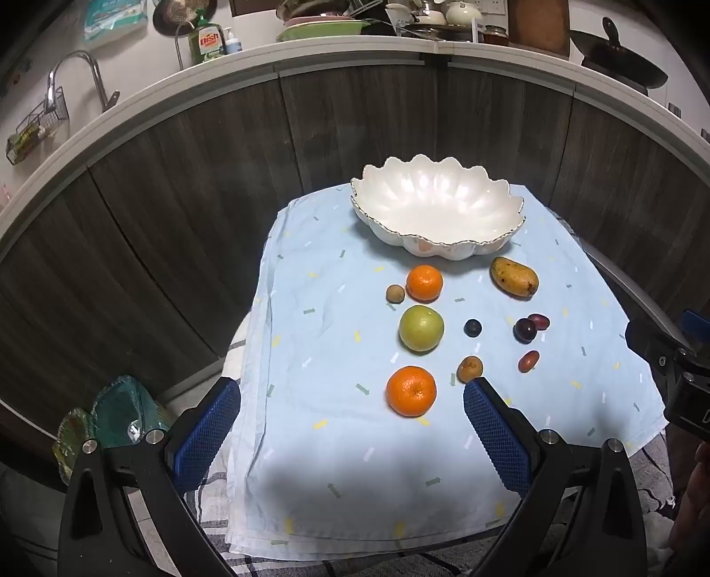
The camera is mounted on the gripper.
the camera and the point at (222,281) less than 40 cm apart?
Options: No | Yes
No
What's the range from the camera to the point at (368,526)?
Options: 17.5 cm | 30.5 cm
17.5 cm
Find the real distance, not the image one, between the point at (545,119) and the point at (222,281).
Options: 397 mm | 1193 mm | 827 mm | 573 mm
827 mm
